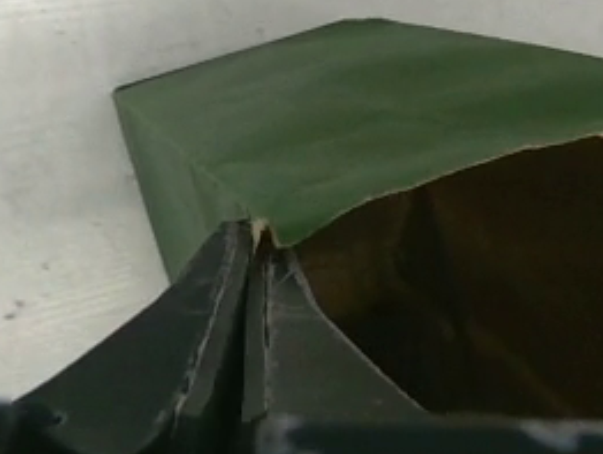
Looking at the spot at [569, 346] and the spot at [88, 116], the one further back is the spot at [88, 116].
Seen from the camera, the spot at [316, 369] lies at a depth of 9.0 cm.
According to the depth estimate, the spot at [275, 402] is 8.1 cm from the camera.
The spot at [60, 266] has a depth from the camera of 39.2 cm.
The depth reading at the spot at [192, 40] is 38.7 cm.
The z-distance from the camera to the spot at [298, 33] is 40.0 cm.
